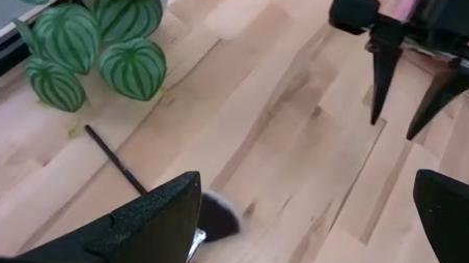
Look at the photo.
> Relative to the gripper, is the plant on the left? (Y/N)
Y.
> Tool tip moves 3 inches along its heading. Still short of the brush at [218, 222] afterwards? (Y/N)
Y.
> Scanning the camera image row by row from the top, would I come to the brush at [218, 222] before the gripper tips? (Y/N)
N.
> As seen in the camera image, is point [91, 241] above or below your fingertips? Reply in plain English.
Point [91, 241] appears below the fingertips in the camera image.
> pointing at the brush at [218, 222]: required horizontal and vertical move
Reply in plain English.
Approximately 2.6 inches to the left and 5.5 inches down.
